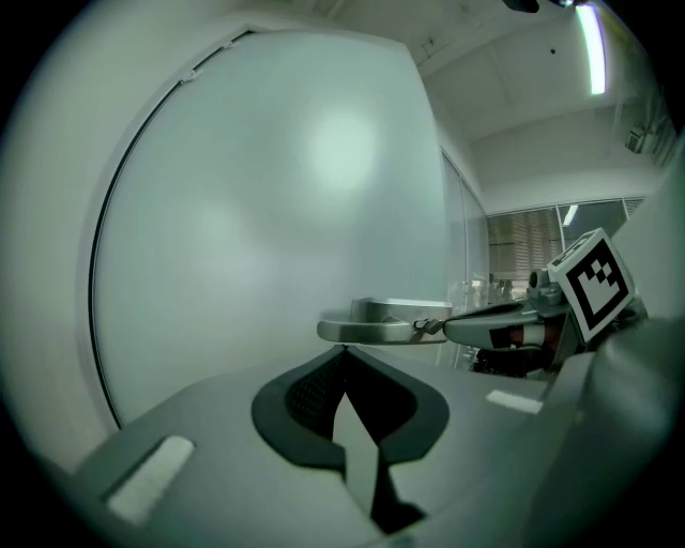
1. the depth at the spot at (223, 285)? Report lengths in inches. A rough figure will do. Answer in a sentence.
The spot at (223, 285) appears at a camera distance of 9 inches.
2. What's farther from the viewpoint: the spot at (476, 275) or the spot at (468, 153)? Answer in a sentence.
Looking at the spot at (476, 275) and the spot at (468, 153), the one further back is the spot at (468, 153).
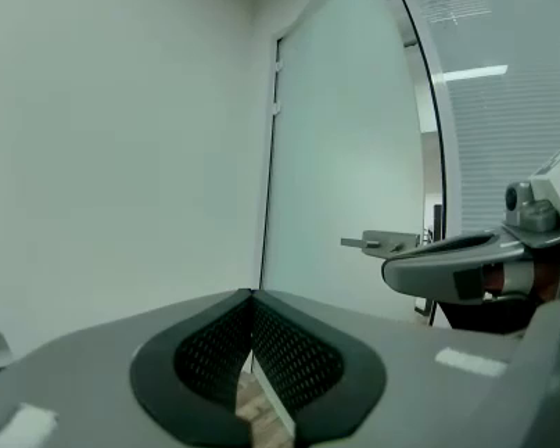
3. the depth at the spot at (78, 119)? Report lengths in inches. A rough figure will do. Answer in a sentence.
The spot at (78, 119) appears at a camera distance of 21 inches.
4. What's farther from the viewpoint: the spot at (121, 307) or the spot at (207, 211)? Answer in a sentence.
Looking at the spot at (121, 307) and the spot at (207, 211), the one further back is the spot at (207, 211).
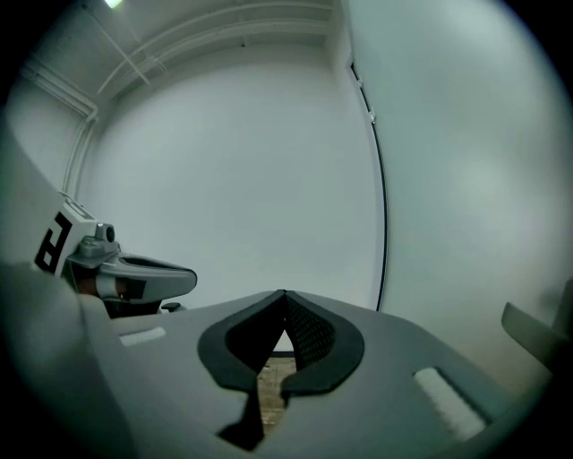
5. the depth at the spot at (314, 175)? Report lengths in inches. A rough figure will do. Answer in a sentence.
The spot at (314, 175) appears at a camera distance of 29 inches.
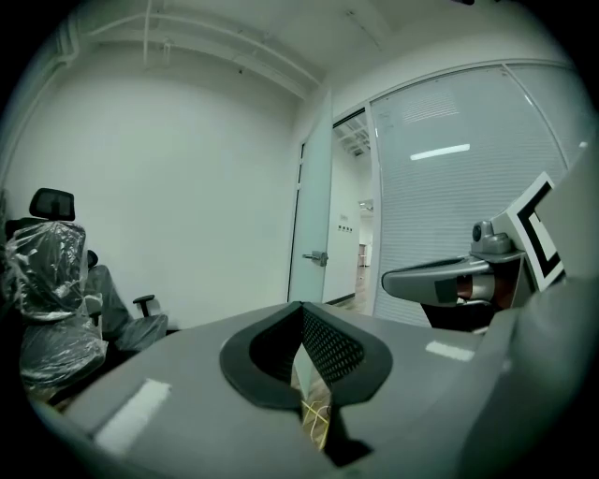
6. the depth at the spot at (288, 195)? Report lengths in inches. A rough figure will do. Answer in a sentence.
The spot at (288, 195) appears at a camera distance of 63 inches.
